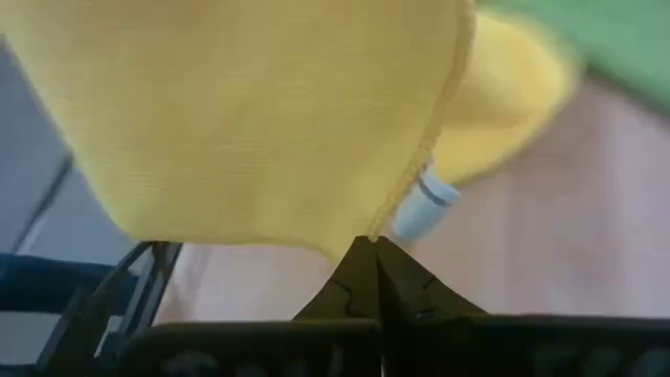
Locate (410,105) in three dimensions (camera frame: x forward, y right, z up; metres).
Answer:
(0.104, 0.023, 0.026)

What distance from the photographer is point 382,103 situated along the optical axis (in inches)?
4.18

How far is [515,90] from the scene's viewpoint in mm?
172

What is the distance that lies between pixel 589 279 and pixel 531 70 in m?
0.11

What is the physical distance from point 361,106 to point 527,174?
118 millimetres

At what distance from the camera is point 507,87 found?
171 millimetres

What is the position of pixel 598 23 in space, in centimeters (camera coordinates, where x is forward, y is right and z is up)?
(19.8, 15.5, 9.8)

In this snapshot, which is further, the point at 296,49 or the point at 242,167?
the point at 242,167

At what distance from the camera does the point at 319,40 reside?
100 mm

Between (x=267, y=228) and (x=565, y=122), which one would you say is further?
(x=565, y=122)

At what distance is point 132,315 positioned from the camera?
0.659ft

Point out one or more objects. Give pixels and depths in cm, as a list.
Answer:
- yellow towel [241,115]: 11.4 cm

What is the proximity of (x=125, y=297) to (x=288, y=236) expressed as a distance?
5.13 inches

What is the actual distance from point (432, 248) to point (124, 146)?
0.473 feet

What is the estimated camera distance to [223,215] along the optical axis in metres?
0.13

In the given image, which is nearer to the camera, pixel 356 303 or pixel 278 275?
pixel 356 303

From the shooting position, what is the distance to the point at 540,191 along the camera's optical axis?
173mm

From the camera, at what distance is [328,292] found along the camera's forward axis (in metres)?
0.07
